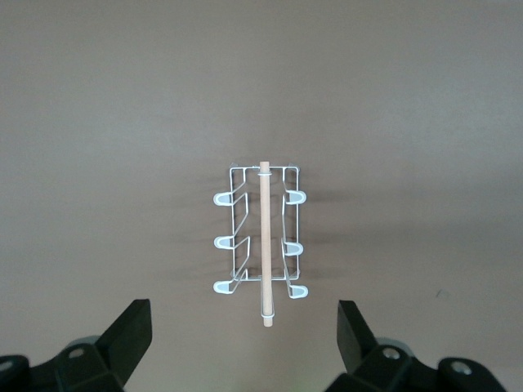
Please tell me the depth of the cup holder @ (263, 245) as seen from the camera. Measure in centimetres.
46.1 centimetres
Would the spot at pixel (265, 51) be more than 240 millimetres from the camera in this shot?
yes
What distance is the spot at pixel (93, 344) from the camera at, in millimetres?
115 millimetres
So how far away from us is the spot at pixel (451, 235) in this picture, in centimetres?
64.0 centimetres
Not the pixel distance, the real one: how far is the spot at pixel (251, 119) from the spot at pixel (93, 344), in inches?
21.1 inches
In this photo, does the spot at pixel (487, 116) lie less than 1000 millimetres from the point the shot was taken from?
yes
